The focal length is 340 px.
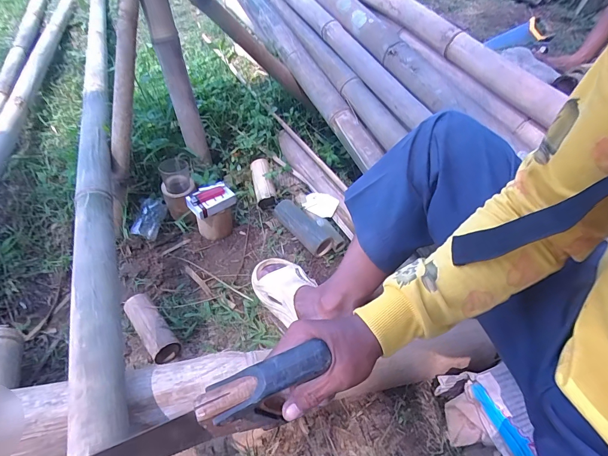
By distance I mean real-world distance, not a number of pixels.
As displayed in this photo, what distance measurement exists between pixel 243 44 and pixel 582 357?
912 millimetres

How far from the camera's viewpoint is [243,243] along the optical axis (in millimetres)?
856

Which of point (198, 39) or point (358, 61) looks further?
point (198, 39)

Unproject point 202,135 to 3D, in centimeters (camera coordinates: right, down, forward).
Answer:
(-26.8, -24.5, 90.1)

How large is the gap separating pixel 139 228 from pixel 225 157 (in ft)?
1.018

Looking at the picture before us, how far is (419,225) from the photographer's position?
0.532m

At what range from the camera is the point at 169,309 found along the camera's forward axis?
0.693 meters

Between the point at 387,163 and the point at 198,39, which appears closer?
the point at 387,163

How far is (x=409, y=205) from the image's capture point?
1.728ft

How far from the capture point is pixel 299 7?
929mm

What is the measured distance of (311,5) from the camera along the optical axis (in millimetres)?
915

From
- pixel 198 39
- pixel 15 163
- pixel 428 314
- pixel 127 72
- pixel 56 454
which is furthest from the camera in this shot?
pixel 198 39

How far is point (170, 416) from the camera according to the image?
0.434 m

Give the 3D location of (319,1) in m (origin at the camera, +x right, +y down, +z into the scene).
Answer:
(0.041, -0.611, 0.919)

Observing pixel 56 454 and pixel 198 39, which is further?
pixel 198 39

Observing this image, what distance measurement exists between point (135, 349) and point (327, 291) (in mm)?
398

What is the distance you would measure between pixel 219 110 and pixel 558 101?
2.679ft

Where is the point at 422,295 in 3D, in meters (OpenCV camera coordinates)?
(0.119, 0.068, 0.343)

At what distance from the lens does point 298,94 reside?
1041 mm

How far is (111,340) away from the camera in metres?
0.429

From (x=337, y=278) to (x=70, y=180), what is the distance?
680mm

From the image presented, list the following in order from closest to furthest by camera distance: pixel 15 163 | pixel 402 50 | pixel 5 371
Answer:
pixel 5 371
pixel 402 50
pixel 15 163

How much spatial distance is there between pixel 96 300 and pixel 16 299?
442 mm
